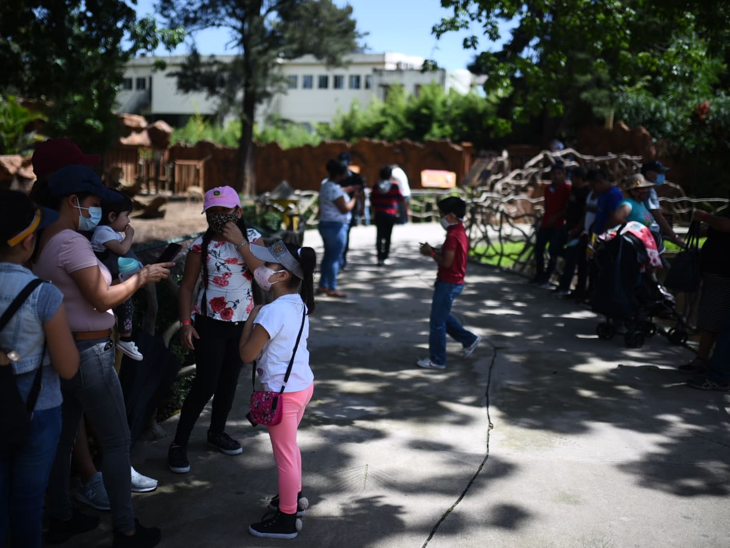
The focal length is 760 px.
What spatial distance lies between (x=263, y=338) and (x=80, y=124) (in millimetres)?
15437

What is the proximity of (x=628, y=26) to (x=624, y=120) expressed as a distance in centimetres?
1252

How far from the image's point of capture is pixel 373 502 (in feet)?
13.8

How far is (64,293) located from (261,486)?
1714 millimetres

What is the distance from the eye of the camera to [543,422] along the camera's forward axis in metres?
5.55

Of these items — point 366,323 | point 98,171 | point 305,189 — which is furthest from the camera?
point 305,189

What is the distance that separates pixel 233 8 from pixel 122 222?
2315cm

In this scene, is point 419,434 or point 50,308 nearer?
point 50,308

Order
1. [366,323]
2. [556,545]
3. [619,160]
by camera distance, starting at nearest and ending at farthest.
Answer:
[556,545], [366,323], [619,160]

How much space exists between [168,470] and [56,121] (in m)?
14.8

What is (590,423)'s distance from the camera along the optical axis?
18.2ft

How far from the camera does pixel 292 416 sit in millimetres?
3679

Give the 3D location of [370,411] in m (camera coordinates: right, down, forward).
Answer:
(0.04, 1.02, 5.70)

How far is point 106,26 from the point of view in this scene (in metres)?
10.7

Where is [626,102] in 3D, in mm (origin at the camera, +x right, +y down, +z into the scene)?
(8307, -5448, 24455)

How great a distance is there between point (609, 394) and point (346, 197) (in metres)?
4.58

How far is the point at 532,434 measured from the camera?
532cm

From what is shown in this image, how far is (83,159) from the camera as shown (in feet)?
12.8

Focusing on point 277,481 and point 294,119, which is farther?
point 294,119

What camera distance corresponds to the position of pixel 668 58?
13.3 meters

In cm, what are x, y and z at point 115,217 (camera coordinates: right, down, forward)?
(-125, -28, 379)

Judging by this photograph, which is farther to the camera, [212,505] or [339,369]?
[339,369]

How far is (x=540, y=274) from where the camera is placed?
10956mm
